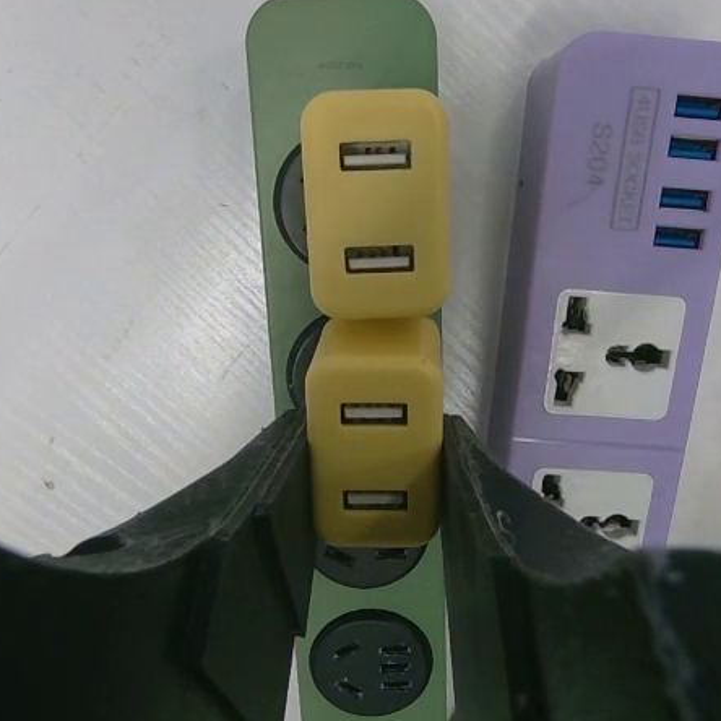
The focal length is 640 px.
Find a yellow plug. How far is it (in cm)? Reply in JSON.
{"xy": [375, 146], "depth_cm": 10.7}
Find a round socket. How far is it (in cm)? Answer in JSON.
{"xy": [371, 655], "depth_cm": 18.7}
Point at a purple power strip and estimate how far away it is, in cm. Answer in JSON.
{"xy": [635, 117], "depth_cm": 14.9}
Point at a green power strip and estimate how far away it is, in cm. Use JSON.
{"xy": [314, 44], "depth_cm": 14.5}
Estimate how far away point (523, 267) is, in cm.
16.6
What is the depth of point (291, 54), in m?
0.146
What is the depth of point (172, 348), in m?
0.193
